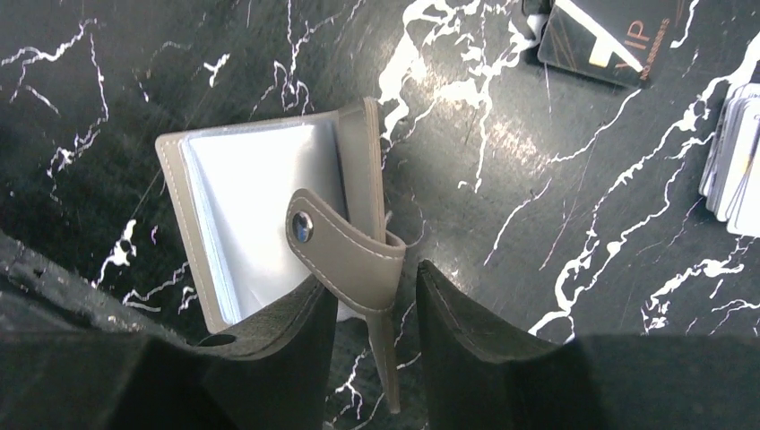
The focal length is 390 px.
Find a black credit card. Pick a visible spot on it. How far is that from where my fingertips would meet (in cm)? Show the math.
Where the fingertips would meet: at (375, 268), depth: about 14.9 cm
Black credit card: at (608, 38), depth: about 16.6 cm
Forward = object depth - fingertip depth = 16.6 - 14.9 = 1.7 cm
Right of the fingertips: about 10.0 cm
Down from the fingertips: about -9.7 cm
Total distance = sqrt(forward^2 + right^2 + down^2) = sqrt(1.7^2 + 10.0^2 + (-9.7)^2) = 14.0 cm
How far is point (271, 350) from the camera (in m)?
0.066
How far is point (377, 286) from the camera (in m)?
0.106
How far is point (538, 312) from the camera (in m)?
0.209
